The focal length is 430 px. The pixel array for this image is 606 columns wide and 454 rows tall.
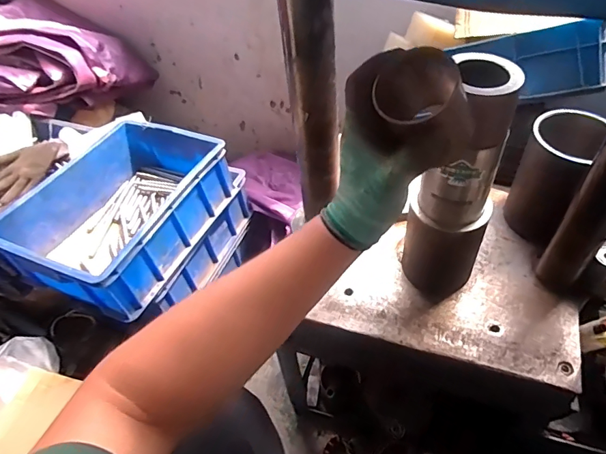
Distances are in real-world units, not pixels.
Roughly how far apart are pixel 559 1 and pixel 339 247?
11.04 inches

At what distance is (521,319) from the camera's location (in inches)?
23.64

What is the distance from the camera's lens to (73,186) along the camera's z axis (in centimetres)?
99.6

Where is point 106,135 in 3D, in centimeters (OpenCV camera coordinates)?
(-43.5, -21.0, 103.8)

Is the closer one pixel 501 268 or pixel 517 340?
pixel 517 340

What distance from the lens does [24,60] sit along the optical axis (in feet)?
3.67

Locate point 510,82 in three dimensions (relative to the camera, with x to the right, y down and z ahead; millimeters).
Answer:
(215, -149, 412)

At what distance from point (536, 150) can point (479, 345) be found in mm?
309

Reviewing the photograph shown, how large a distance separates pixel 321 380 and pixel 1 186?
0.85 m

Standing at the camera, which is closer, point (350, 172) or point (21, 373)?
point (350, 172)

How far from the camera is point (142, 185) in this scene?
1.08 meters

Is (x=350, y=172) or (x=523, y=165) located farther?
(x=523, y=165)

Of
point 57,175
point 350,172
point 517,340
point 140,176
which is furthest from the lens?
point 140,176

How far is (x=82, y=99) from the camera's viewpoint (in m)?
1.18

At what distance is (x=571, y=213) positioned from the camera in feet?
1.77

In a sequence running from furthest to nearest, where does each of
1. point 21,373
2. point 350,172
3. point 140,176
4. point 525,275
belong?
point 140,176
point 21,373
point 525,275
point 350,172

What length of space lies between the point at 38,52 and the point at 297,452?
1.08 metres

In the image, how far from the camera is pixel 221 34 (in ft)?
4.07

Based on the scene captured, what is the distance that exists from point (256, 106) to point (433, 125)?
1133mm

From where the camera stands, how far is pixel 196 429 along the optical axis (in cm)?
38.9

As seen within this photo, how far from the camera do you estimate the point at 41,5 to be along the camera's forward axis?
128.6cm

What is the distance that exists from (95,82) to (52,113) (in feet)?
0.41

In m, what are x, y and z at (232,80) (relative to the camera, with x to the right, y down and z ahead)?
(-0.203, -0.451, 1.340)
